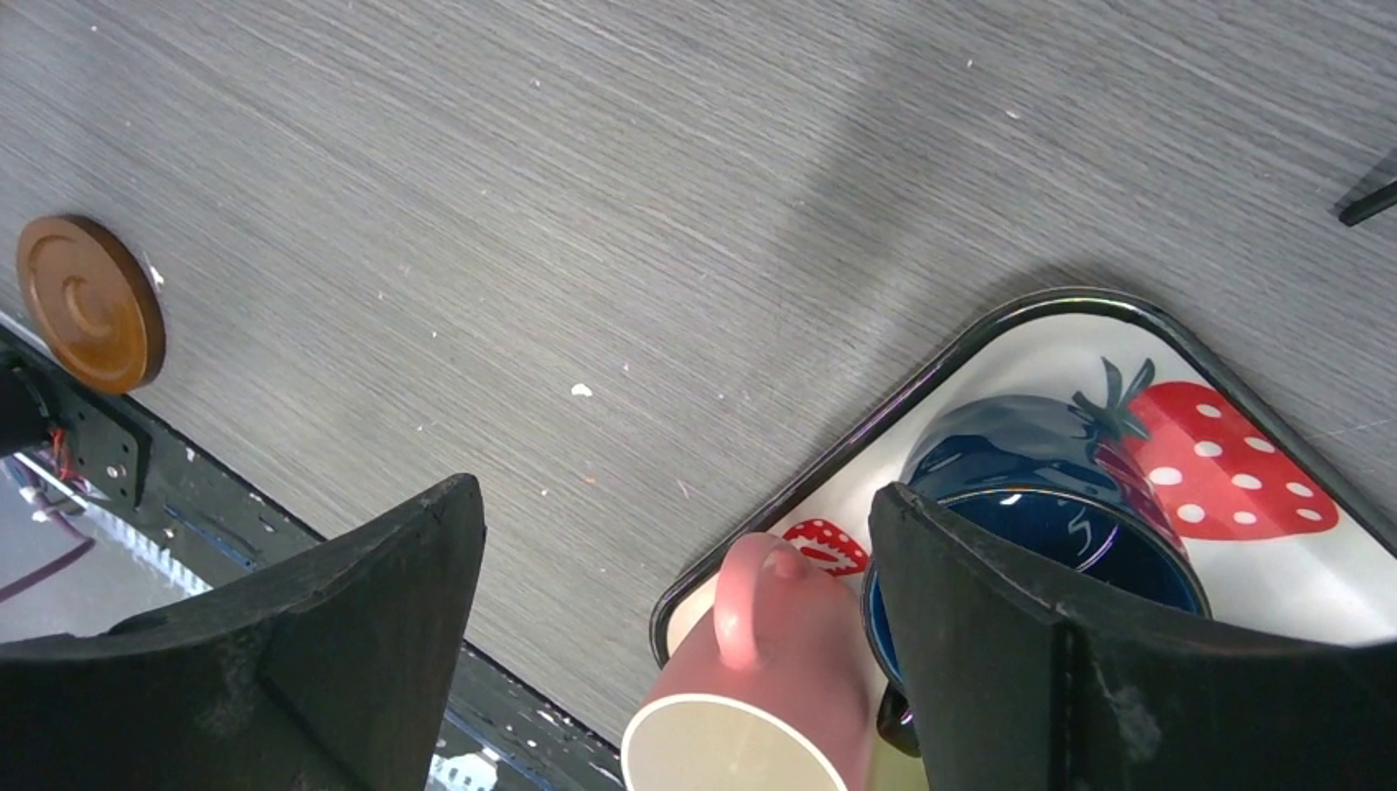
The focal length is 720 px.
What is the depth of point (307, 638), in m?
0.08
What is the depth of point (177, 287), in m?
0.41
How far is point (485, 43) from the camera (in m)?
0.29
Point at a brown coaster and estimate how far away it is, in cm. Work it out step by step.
Location: (89, 295)
Endpoints: (52, 218), (131, 388)
Size in the image = √((131 - 52)² + (388 - 218)²) = 187 px
True size ≈ 10.5 cm
Distance = focal length × true size / size in the image = 720 × 10.5 / 187 = 40.4 cm
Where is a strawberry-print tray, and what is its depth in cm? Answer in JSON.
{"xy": [1287, 536], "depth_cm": 24.2}
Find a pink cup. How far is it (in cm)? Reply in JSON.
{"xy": [753, 717], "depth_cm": 24.3}
